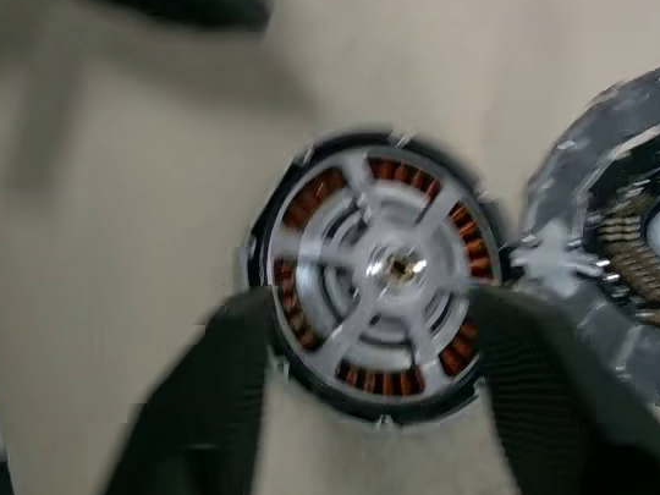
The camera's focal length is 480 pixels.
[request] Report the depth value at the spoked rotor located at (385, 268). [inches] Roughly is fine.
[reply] 6 in
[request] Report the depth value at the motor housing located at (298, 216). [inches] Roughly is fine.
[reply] 6 in
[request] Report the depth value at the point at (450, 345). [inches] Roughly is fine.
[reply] 6 in
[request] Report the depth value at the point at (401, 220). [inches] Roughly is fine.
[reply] 6 in
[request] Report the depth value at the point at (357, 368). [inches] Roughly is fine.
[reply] 6 in
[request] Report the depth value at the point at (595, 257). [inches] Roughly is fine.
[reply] 6 in
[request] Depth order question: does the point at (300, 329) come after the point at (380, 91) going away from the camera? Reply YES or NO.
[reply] NO
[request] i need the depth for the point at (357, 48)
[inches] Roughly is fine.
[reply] 8 in
